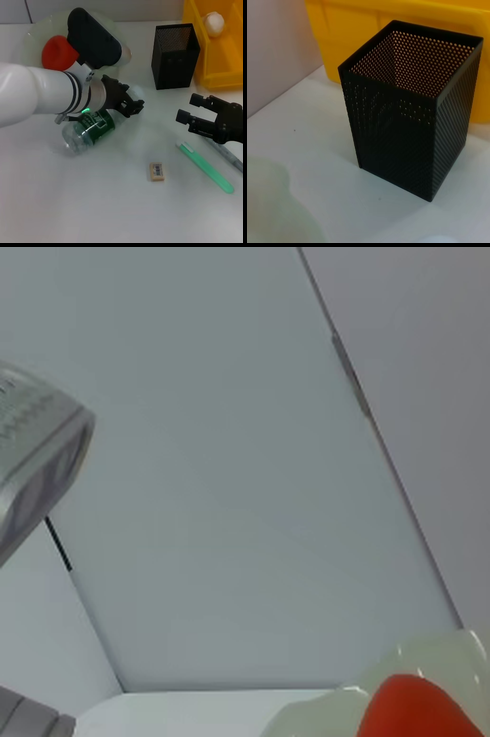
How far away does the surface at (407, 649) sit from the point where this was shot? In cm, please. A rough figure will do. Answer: It's about 58 centimetres away.
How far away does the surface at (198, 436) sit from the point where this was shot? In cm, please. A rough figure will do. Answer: It's about 75 centimetres away.
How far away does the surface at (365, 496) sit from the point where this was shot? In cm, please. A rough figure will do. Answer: It's about 66 centimetres away.
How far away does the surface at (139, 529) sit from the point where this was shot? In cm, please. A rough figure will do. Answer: It's about 85 centimetres away.
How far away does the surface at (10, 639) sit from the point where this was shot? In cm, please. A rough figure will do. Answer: It's about 92 centimetres away.
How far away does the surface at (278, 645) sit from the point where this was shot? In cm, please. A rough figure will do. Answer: It's about 78 centimetres away.
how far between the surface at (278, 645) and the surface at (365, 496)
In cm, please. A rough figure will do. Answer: It comes to 16 centimetres.
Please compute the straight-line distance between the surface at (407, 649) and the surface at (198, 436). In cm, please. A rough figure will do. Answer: Estimated: 24 centimetres.
